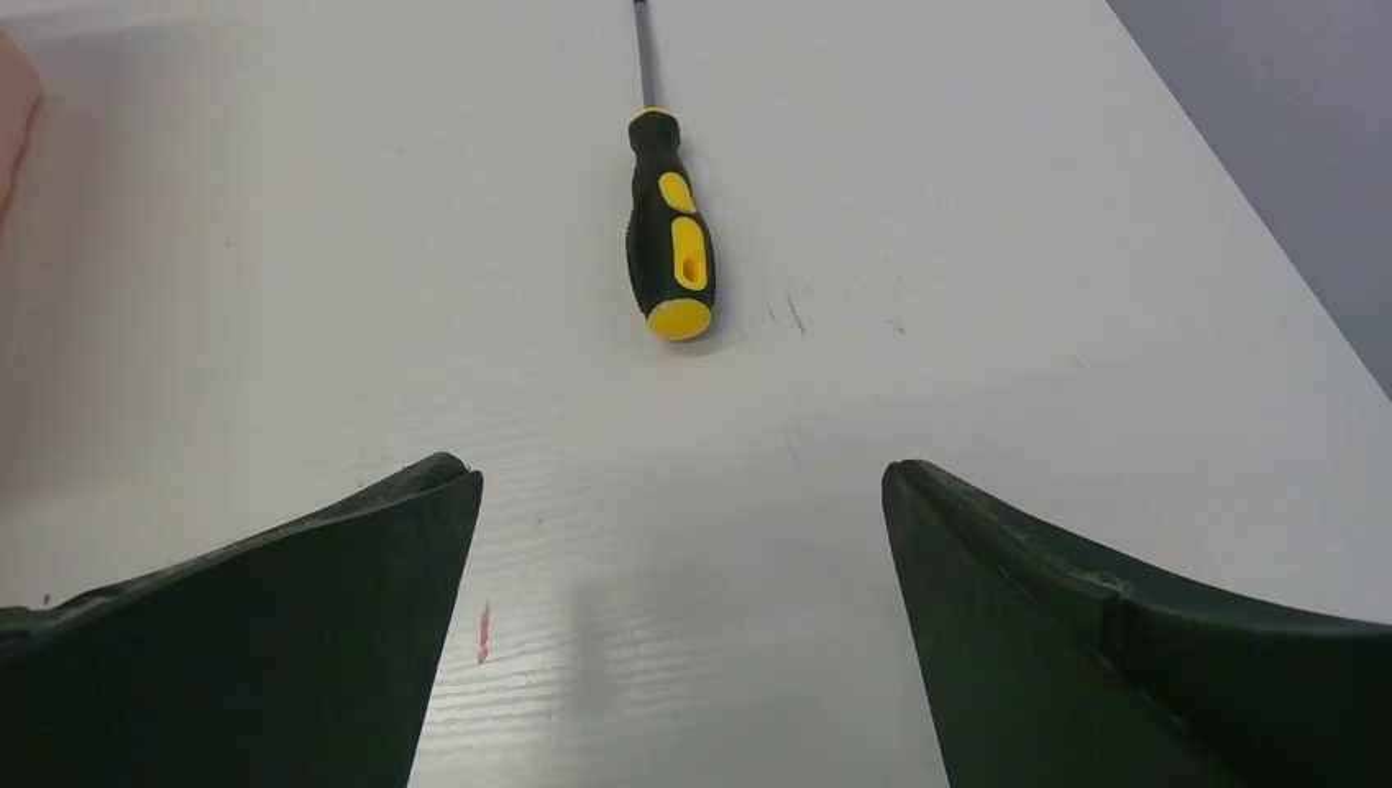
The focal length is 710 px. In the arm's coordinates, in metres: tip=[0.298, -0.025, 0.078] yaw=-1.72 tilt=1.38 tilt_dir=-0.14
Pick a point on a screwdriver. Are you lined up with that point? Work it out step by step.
Screwdriver: pixel (668, 237)
Going straight down, the gripper lands at: (690, 562)
Offset right in the image ~ -0.005 m
Offset up in the image ~ 0.096 m
Image right, in the arm's axes = (cos(yaw), sin(yaw)) = (cos(-1.72), sin(-1.72)) = (-0.149, -0.989)
Image up, in the arm's axes = (-sin(yaw), cos(yaw)) = (0.989, -0.149)
Move = offset right * image right + offset up * image up = -0.005 * (-0.149, -0.989) + 0.096 * (0.989, -0.149) = (0.096, -0.009) m
New position = tip + move = (0.298, -0.025) + (0.096, -0.009) = (0.394, -0.034) m
Distance to move = sqrt(0.096**2 + (-0.009)**2) = 0.096 m
Lined up (within 0.02 m)? 0.096 >= 0.02, so no
